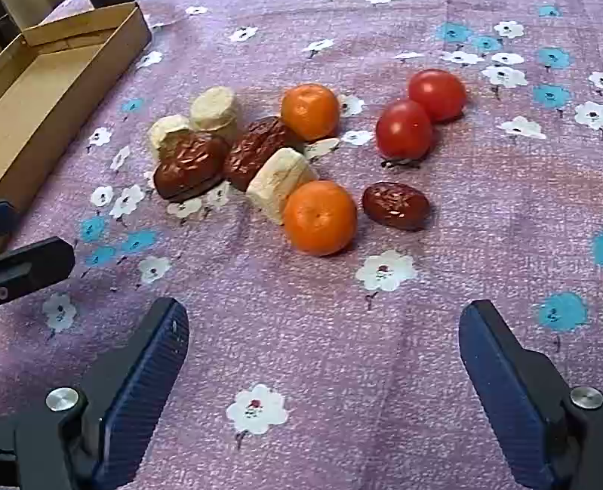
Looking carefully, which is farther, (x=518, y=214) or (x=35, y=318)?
(x=35, y=318)

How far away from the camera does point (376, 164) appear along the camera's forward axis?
240 mm

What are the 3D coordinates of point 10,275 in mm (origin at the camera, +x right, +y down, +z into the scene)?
(-110, 15, 151)

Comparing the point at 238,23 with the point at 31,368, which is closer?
the point at 31,368

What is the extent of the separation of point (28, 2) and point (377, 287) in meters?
2.120

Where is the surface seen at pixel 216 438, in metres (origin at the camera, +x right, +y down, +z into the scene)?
(-0.037, 0.083, 0.185)

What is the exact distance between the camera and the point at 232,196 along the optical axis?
0.253 metres

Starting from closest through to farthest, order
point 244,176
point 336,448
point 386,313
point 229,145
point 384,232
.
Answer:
point 336,448, point 386,313, point 384,232, point 244,176, point 229,145

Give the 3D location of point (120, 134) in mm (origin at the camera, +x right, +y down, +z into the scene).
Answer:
(-133, -77, 315)

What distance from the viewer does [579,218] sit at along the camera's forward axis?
19.1cm

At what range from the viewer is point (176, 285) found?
0.231m

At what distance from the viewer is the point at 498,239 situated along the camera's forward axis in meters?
0.199

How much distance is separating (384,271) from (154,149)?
0.489 feet

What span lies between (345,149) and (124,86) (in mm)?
218

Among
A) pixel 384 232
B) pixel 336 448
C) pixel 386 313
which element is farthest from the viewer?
pixel 384 232

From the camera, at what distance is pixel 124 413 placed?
0.079m

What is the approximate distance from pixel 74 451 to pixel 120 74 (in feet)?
1.200

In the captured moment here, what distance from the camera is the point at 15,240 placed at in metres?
0.284

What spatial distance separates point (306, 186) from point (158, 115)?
0.156 metres

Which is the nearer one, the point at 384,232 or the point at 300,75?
the point at 384,232

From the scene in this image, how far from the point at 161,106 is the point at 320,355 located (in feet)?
0.712

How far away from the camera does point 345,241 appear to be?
208mm

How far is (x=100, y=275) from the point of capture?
24.7cm
